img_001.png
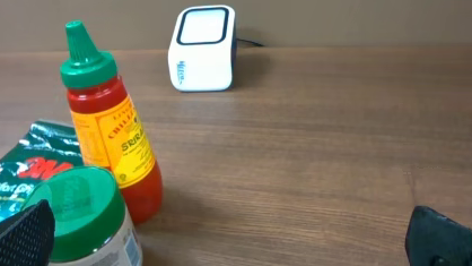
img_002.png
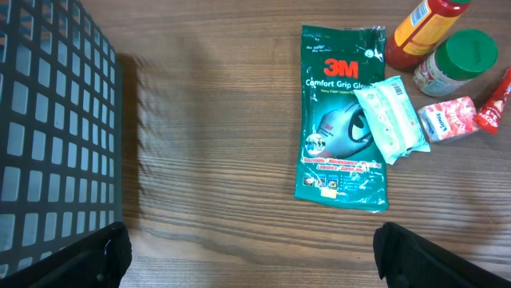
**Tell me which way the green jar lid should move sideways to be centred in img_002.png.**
left

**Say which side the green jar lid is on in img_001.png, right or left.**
left

